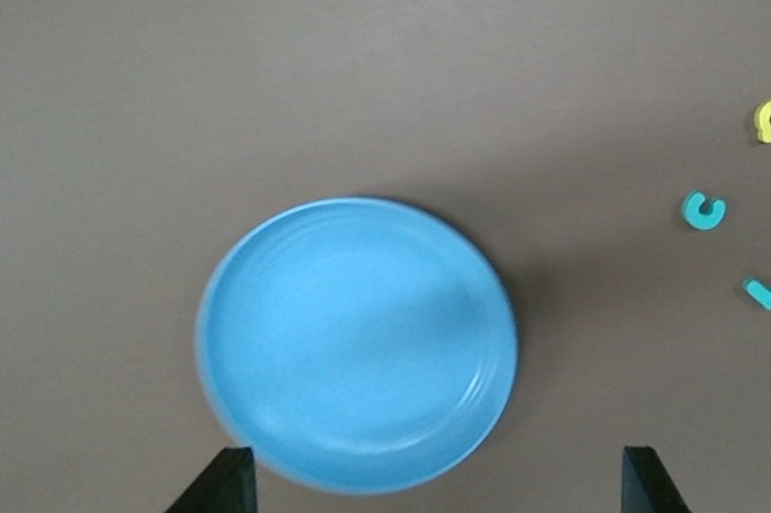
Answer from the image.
> Determine whether the blue plate is wider than 0.08 m.
yes
> Depth to the blue plate, please. Round it.
approximately 0.41 m
